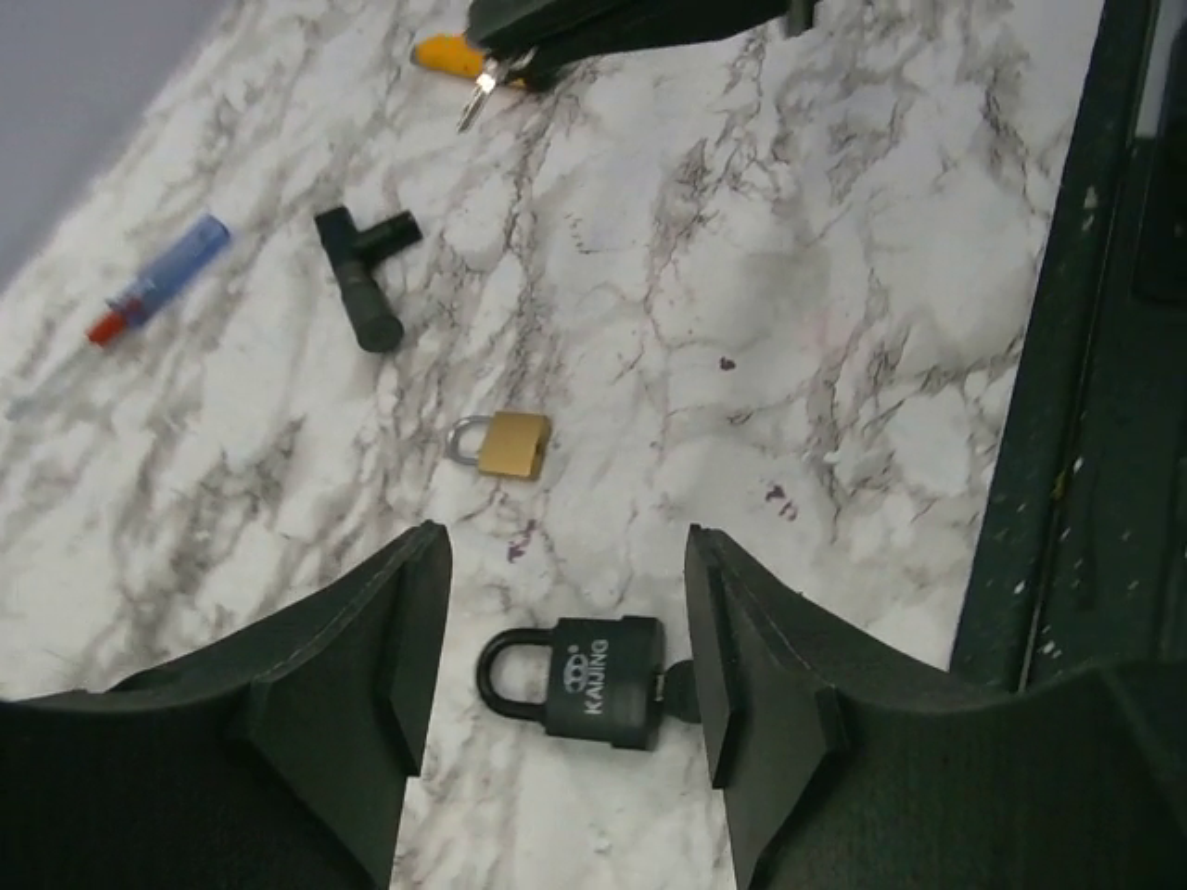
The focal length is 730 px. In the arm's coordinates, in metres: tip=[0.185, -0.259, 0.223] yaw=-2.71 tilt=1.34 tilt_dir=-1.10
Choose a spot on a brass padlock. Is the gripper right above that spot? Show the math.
Brass padlock: at (516, 436)
Going straight down, the gripper lands at: (658, 689)
Error right in the picture ≈ -0.072 m
Error up in the picture ≈ 0.135 m
Picture right, in the arm's axes = (cos(yaw), sin(yaw)) = (cos(-2.71), sin(-2.71)) = (-0.908, -0.418)
Picture up, in the arm's axes = (-sin(yaw), cos(yaw)) = (0.418, -0.908)
Move = error right × picture right + error up × picture up = -0.072 × (-0.908, -0.418) + 0.135 × (0.418, -0.908) = (0.122, -0.092) m
Goal = tip + move = (0.185, -0.259) + (0.122, -0.092) = (0.307, -0.351) m
Distance to move = √(0.122² + (-0.092)²) = 0.153 m
Lined up (within 0.02 m)? 0.153 ≥ 0.02, so no
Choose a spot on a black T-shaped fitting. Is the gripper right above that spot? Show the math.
Black T-shaped fitting: at (357, 251)
Going straight down, the gripper lands at: (658, 689)
Error right in the picture ≈ -0.184 m
Error up in the picture ≈ 0.275 m
Picture right, in the arm's axes = (cos(yaw), sin(yaw)) = (cos(-2.71), sin(-2.71)) = (-0.908, -0.418)
Picture up, in the arm's axes = (-sin(yaw), cos(yaw)) = (0.418, -0.908)
Move = error right × picture right + error up × picture up = -0.184 × (-0.908, -0.418) + 0.275 × (0.418, -0.908) = (0.282, -0.173) m
Goal = tip + move = (0.185, -0.259) + (0.282, -0.173) = (0.467, -0.432) m
Distance to move = √(0.282² + (-0.173)²) = 0.331 m
Lined up (within 0.02 m)? 0.331 ≥ 0.02, so no
